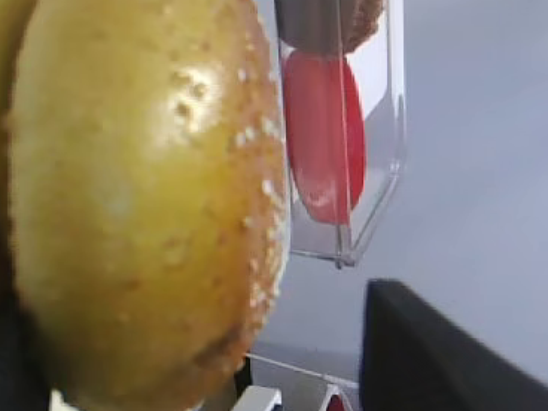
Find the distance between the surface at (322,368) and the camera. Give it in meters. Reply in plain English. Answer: From the viewpoint of this photo, the surface at (322,368) is 2.266 meters away.
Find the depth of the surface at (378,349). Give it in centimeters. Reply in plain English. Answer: The surface at (378,349) sits 11.4 centimeters from the camera.
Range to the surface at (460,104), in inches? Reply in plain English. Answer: The surface at (460,104) appears at a camera distance of 72.4 inches.
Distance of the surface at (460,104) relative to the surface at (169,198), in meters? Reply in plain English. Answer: The distance of the surface at (169,198) from the surface at (460,104) is about 1.814 meters.
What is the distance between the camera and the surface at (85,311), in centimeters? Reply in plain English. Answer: In camera coordinates, the surface at (85,311) has a depth of 10.3 centimeters.
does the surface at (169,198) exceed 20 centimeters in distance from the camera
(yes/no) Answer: No
